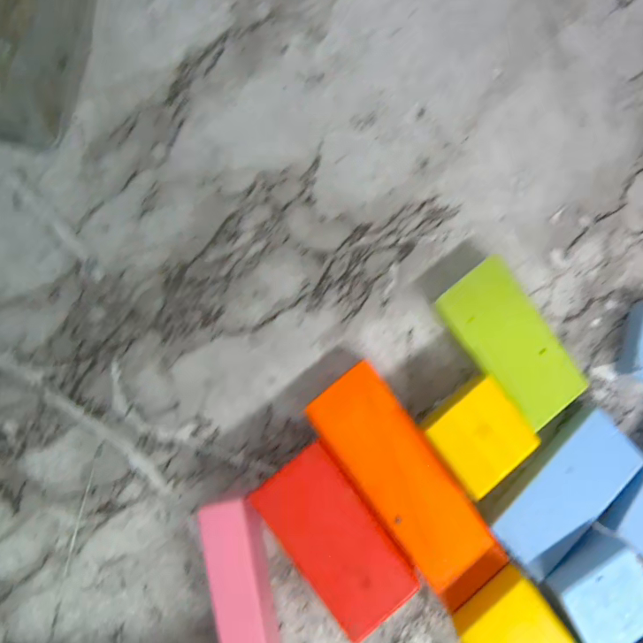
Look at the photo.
breadth of the green bar at 485,310: 0.03 m.
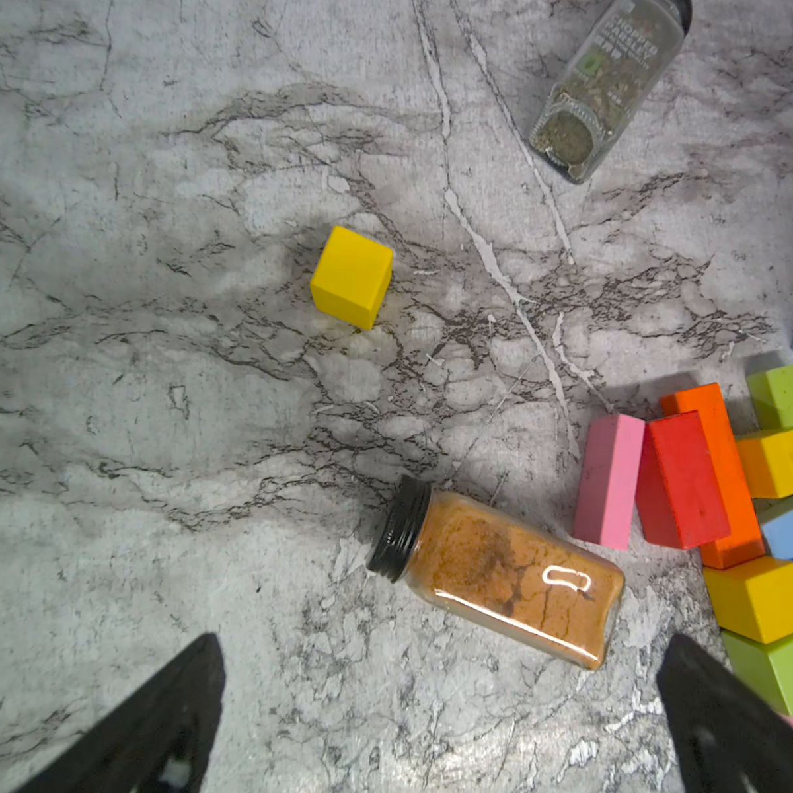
breadth of the yellow cube at 355,262: 0.03 m.
